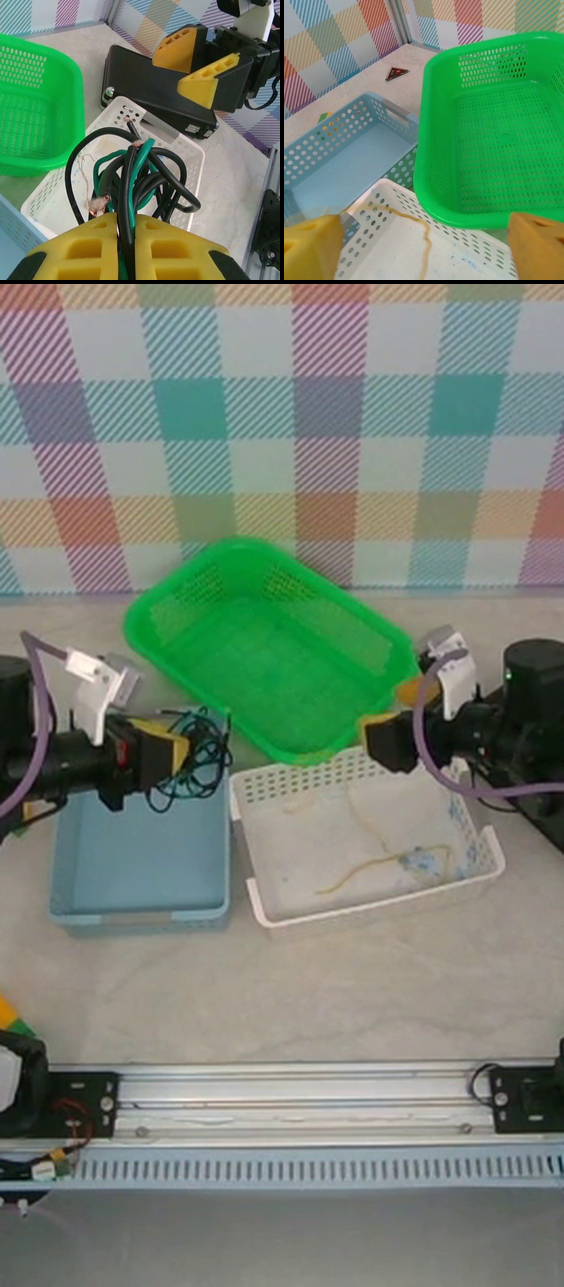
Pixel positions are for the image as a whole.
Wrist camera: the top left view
Prompt: Is the point at (244, 217) in excess of 28 cm from the lens?
Response: Yes.

Prompt: which one is more distant the point at (32, 44) or the point at (126, 181)
Response: The point at (32, 44).

Prompt: Estimate depth: the point at (166, 182).
Response: Roughly 11.1 cm.

Prompt: Tell me which of the point at (139, 202) and the point at (261, 160) sits nearer to the lens.
Response: The point at (139, 202).

Prompt: Is the point at (268, 108) less than 200 cm from the camera?
Response: Yes.

Prompt: Compute the norm of the vector from the point at (268, 108) to the point at (261, 160).
Response: Roughly 16.7 cm.

